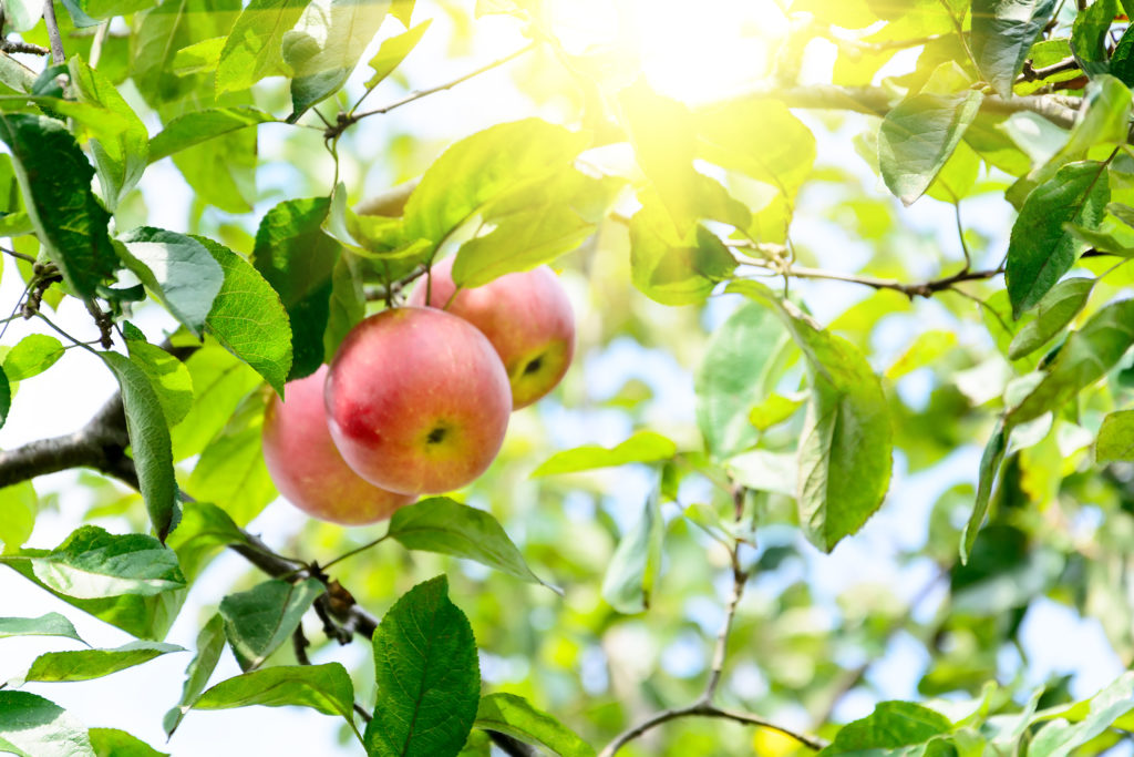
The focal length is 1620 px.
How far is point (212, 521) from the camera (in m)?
0.693
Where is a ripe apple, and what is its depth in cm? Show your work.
Pixel: (418, 400)
Edge pixels: (368, 319), (467, 482)
Apparent size = √((467 - 368)² + (482 - 319)²) = 191 px
Real size ≈ 8.0 cm
Distance from the camera = focal length × real size / apparent size = 1620 × 8.0 / 191 = 67.9 cm
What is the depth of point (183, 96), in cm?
74.6
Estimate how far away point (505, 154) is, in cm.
65.5
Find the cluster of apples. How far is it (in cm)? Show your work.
Pixel: (418, 395)
Edge pixels: (281, 490), (565, 293)
Apparent size = √((565 - 281)² + (490 - 293)²) = 346 px
Real size ≈ 14.7 cm
Distance from the camera = focal length × real size / apparent size = 1620 × 14.7 / 346 = 68.8 cm
